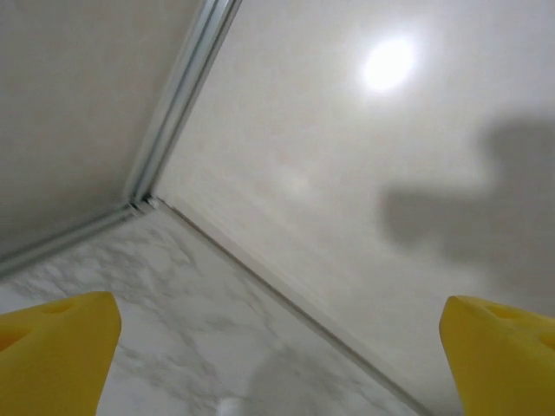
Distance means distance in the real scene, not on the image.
the spot at (165,131) / the spot at (459,314) distance: 55 cm
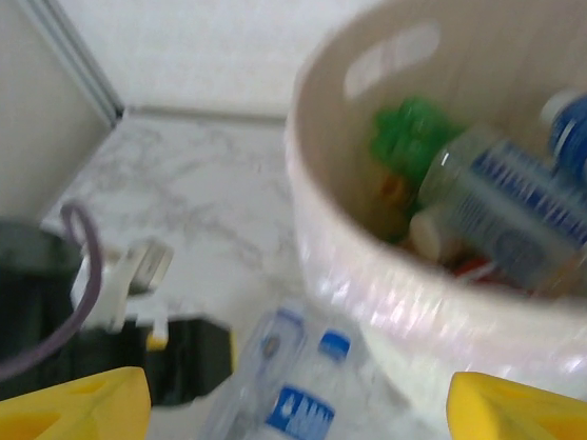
the spot at (109,14) / the spot at (496,143) distance: 67 cm
